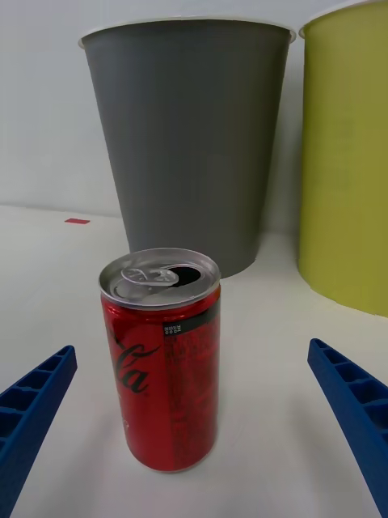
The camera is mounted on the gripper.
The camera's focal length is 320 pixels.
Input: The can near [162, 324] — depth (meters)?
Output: The depth is 0.118 m.
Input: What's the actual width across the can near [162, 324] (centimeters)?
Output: Close to 4.8 cm.
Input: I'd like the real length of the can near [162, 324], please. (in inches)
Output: Roughly 4.2 in at its longest.
